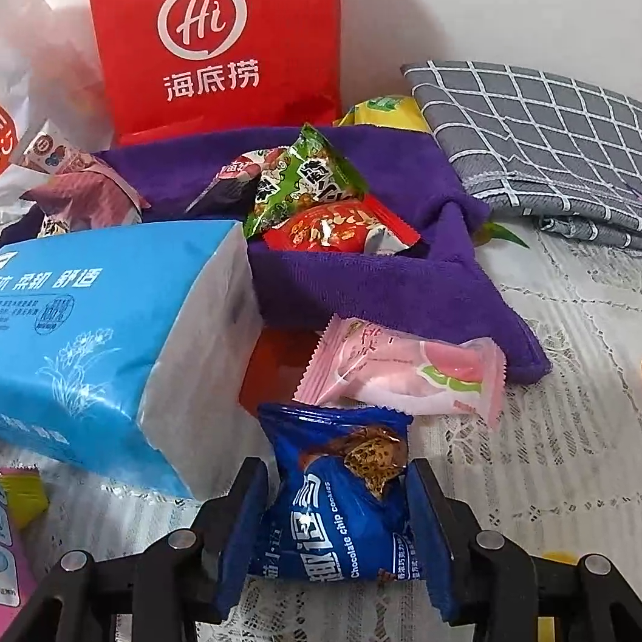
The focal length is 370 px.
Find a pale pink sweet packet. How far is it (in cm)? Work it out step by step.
Position in the image: (364, 362)
Edge pixels: (311, 358), (503, 382)
Size in the image = sqrt((503 - 311)^2 + (382 - 358)^2) = 193 px
Real size: about 6.8 cm
Distance from the camera = focal length * real size / size in the image = 370 * 6.8 / 193 = 13.0 cm
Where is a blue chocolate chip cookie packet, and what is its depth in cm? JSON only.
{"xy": [336, 521], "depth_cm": 9.7}
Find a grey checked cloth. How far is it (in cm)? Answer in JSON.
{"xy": [576, 156], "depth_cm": 25.0}
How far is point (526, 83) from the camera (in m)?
0.265
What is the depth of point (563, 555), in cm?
10.3
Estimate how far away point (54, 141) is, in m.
0.152
